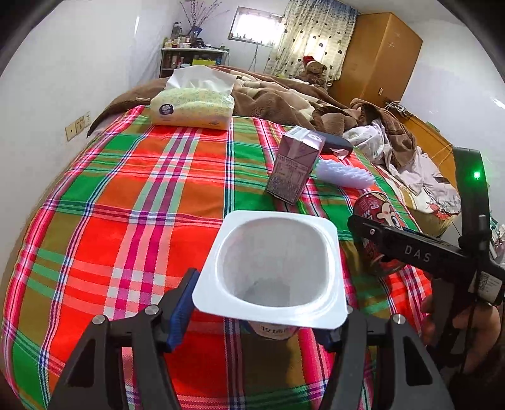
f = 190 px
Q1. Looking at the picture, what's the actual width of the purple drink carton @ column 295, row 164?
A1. About 0.037 meters.

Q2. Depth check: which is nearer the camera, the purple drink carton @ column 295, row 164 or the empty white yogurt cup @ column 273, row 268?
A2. The empty white yogurt cup.

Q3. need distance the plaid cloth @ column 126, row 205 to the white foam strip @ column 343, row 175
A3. About 0.254 meters.

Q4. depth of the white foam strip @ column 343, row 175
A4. About 0.231 meters.

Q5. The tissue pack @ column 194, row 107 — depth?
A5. About 0.255 meters.

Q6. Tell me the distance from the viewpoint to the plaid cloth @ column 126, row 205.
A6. About 0.150 meters.

